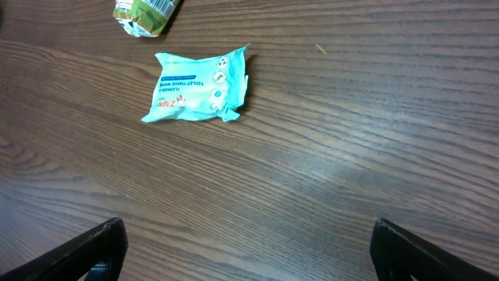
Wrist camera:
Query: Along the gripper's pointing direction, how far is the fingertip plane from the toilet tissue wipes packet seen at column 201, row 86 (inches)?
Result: 7.0 in.
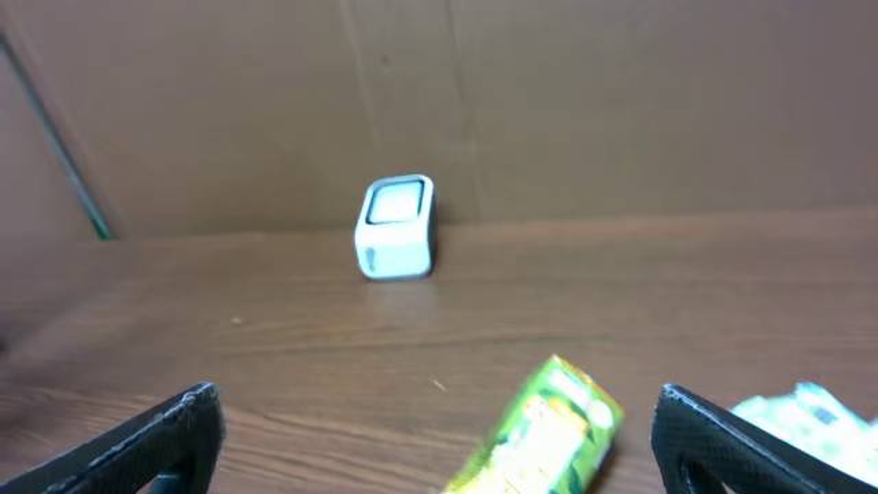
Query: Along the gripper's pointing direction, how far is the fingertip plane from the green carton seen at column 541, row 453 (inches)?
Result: 4.0 in.
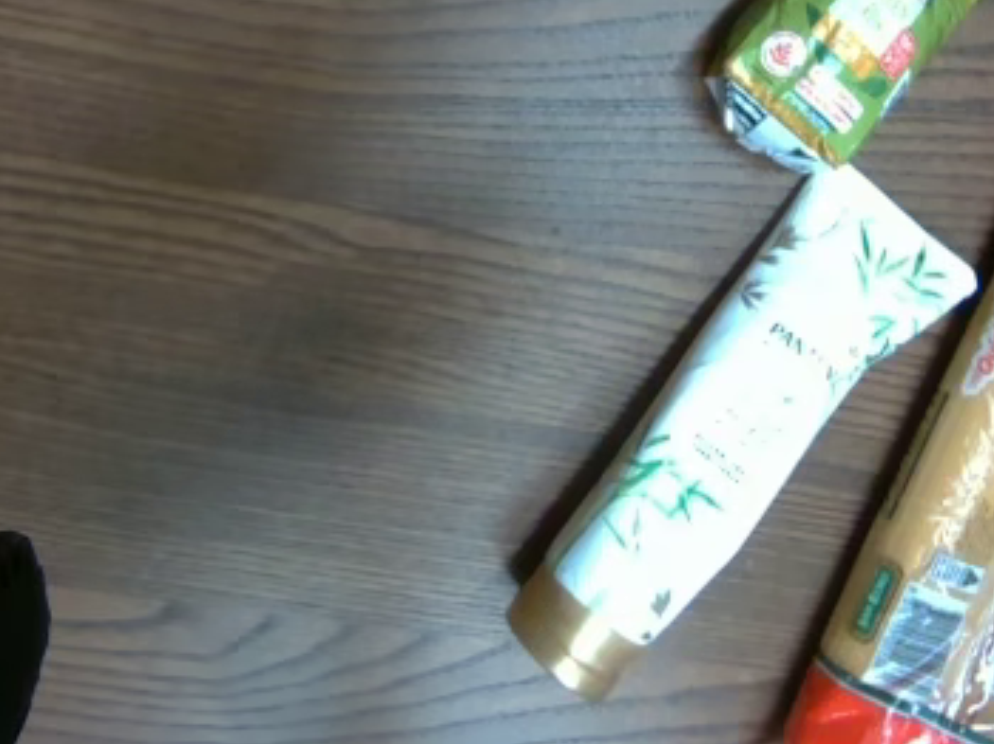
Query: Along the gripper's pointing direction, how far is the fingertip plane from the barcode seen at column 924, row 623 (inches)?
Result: 7.0 in.
